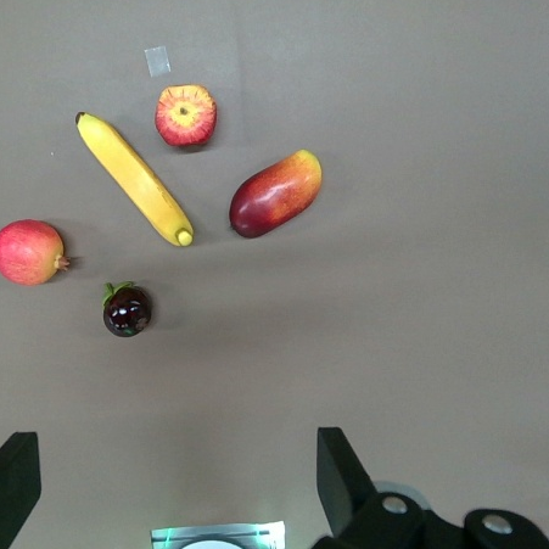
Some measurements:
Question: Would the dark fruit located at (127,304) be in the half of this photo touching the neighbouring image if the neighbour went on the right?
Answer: no

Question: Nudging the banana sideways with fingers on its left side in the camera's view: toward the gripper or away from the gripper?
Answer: toward the gripper

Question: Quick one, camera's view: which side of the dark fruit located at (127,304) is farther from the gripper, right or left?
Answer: left

